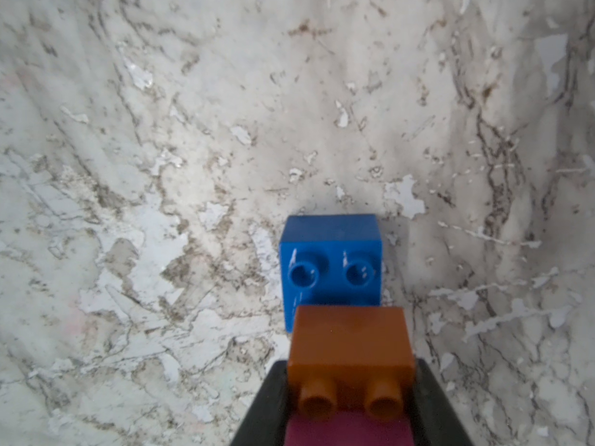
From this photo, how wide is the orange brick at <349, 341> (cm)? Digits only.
2.9
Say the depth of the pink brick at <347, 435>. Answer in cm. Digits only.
7.2
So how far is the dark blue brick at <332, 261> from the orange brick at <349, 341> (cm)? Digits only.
2.3
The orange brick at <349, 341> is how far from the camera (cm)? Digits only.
8.1
